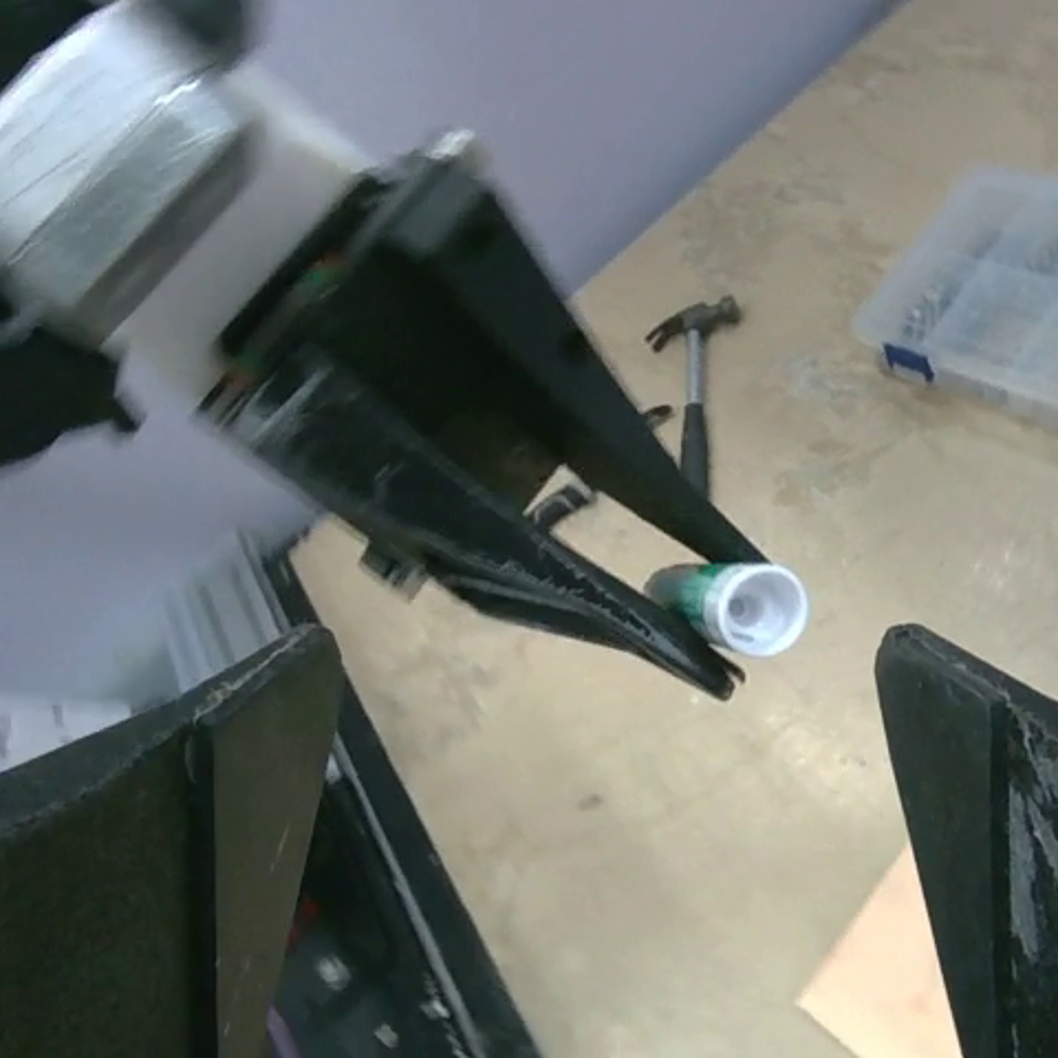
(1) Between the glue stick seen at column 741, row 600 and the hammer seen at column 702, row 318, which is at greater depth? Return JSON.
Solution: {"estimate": "hammer"}
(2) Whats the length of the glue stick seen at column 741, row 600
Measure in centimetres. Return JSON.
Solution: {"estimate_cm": 3.2}
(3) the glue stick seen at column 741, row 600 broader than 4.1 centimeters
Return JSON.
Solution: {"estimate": false}
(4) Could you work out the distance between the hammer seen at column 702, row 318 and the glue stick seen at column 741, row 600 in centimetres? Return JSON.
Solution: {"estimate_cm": 48.8}
